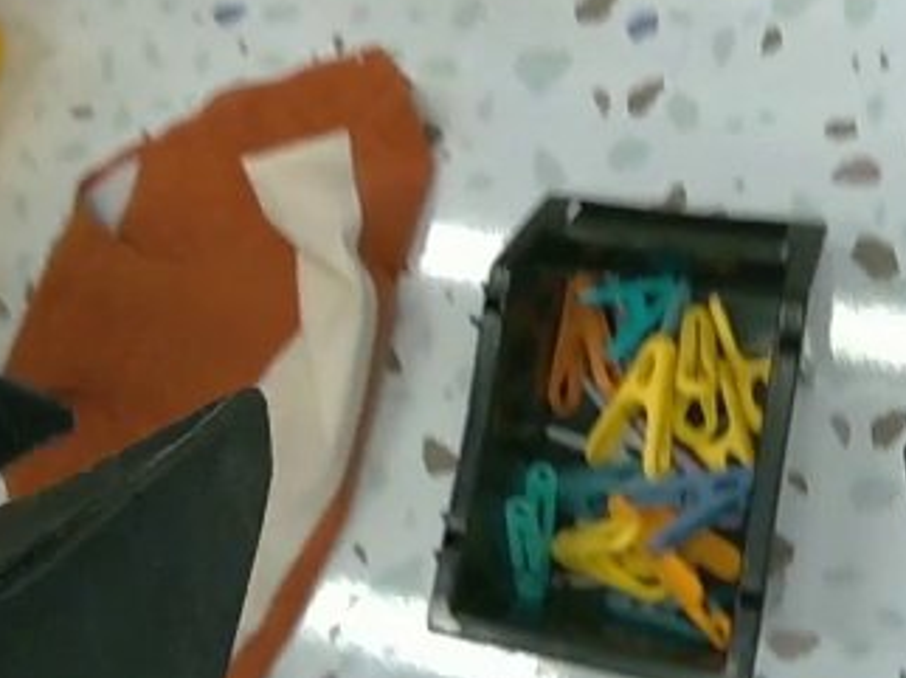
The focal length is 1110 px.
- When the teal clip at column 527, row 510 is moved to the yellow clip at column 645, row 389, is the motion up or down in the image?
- up
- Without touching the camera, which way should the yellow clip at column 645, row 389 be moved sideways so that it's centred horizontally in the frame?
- left
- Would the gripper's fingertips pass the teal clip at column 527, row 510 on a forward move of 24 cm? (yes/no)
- yes
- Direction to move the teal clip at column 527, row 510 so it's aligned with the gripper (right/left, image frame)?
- right
